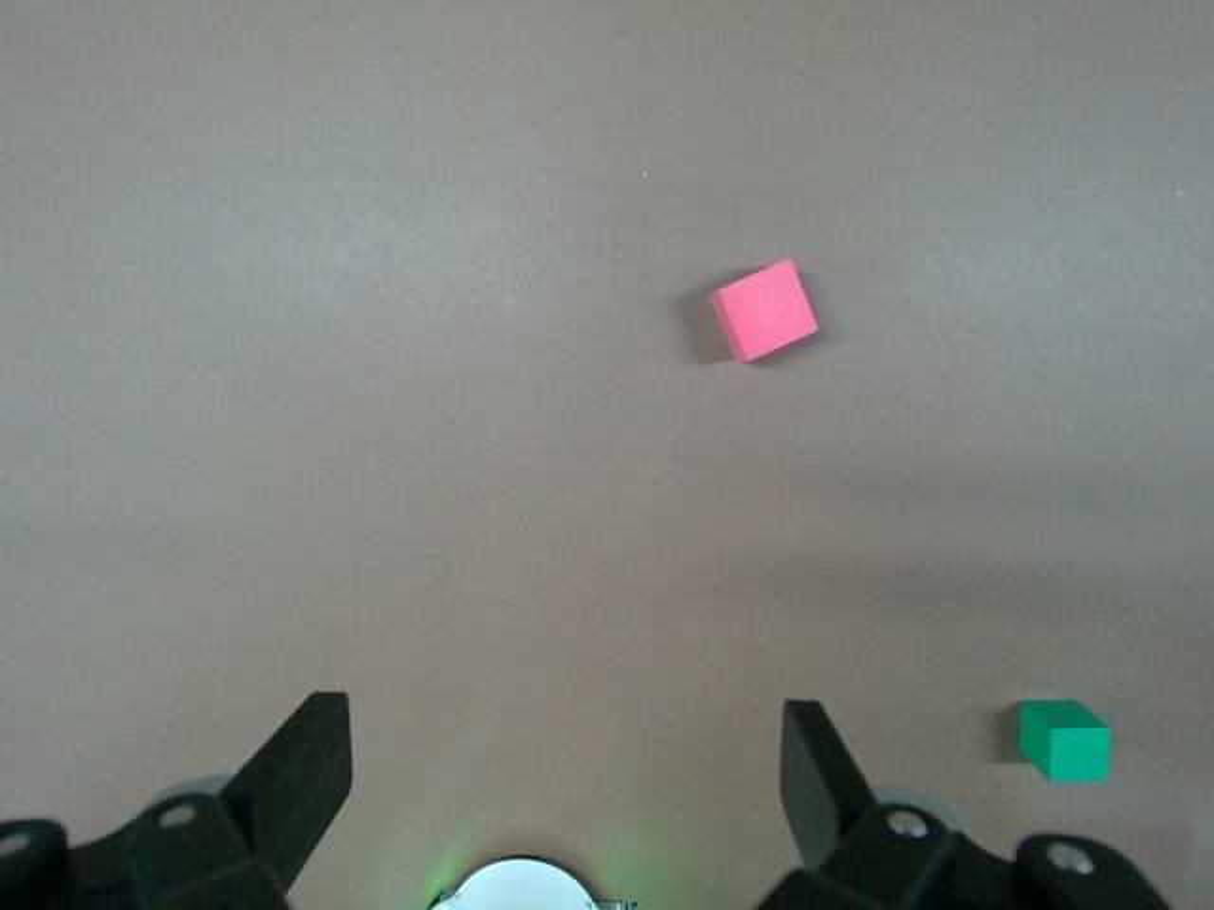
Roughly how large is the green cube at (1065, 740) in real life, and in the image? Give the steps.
True span ≈ 6.8 cm
Endpoints: (1065, 700), (1065, 780)
Span in the image = 780 − 700 = 80 px
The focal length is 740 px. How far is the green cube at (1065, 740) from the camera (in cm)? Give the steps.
Distance = focal length × true span ÷ span in the image = 740 × 6.8 ÷ 80 = 62.9 cm
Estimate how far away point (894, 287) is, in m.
0.61
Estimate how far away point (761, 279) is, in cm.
55.4
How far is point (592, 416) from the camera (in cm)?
63.4
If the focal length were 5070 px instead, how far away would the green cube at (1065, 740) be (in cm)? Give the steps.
Distance = focal length × true span ÷ span in the image = 5070 × 6.8 ÷ 80 = 430.9 cm
